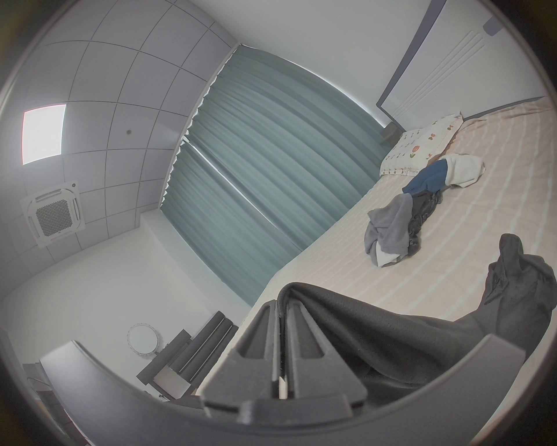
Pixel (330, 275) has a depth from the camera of 68.8 centimeters.
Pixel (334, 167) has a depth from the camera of 150.3 centimeters.
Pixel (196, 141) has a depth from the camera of 196.5 centimeters.
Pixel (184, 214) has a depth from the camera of 249.4 centimeters.
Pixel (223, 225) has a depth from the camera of 223.8 centimeters.
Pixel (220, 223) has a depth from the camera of 224.6 centimeters.
